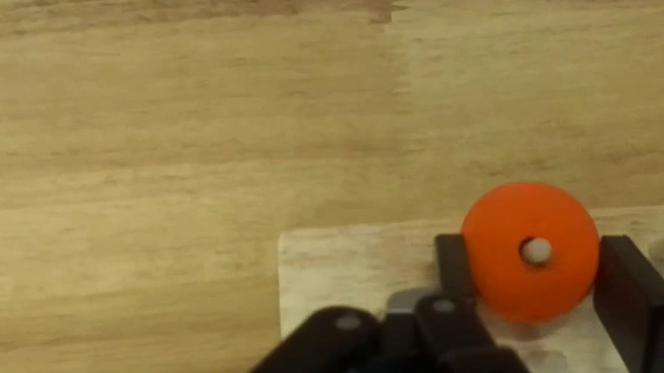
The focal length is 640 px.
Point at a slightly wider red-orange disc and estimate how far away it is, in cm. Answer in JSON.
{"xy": [523, 212], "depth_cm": 15.9}
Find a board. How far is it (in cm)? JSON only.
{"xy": [345, 264], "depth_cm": 17.0}
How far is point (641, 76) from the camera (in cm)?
20.7
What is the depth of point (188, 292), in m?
0.180
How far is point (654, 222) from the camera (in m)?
0.178
